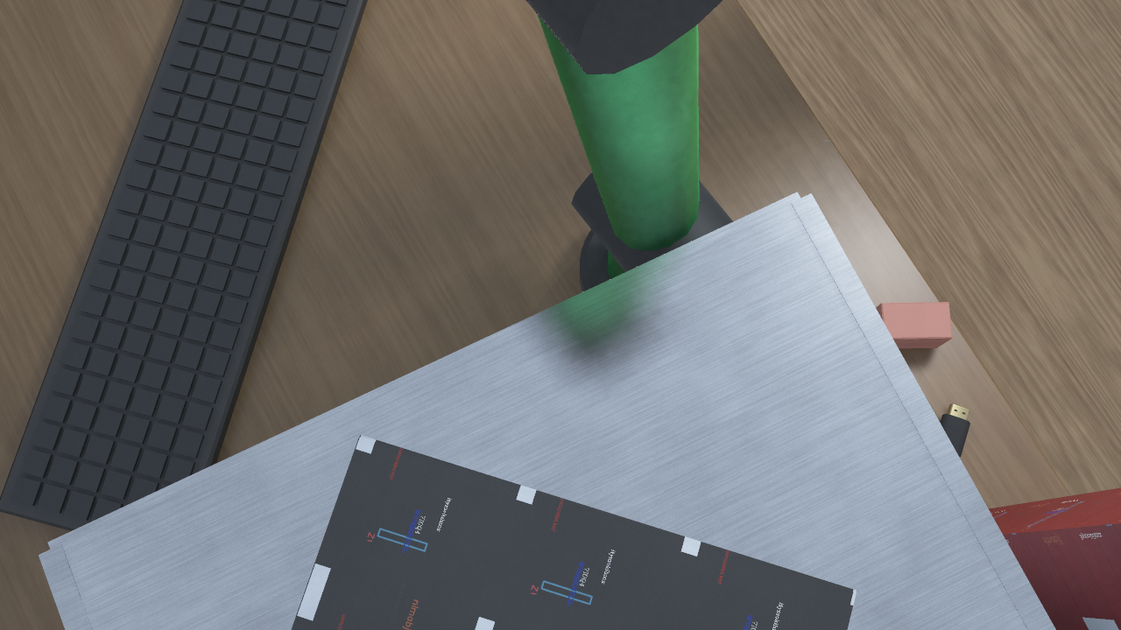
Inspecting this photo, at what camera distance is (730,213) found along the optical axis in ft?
2.59

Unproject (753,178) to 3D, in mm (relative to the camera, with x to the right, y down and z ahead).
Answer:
(138, -98, 795)

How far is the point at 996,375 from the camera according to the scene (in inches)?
59.05

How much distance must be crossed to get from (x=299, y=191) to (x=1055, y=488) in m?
0.56

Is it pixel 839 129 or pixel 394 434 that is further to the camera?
pixel 839 129

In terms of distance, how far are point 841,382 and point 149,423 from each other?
0.48 metres

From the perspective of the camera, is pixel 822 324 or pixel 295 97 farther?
pixel 295 97

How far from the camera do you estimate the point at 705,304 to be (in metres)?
0.50

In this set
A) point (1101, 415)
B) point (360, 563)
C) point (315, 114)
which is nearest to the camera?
point (360, 563)

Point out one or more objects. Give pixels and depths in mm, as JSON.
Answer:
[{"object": "block", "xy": [917, 323], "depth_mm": 734}]

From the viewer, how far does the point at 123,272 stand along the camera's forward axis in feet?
2.53

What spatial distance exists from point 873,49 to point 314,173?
41.94 inches

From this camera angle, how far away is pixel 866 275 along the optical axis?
77.7cm

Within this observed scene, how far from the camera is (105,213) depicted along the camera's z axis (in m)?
0.78

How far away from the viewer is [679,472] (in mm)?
483

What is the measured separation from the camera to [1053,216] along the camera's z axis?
5.082 feet

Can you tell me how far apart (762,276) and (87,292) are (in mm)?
495

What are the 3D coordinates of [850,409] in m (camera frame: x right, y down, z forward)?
(0.128, 0.042, 0.488)
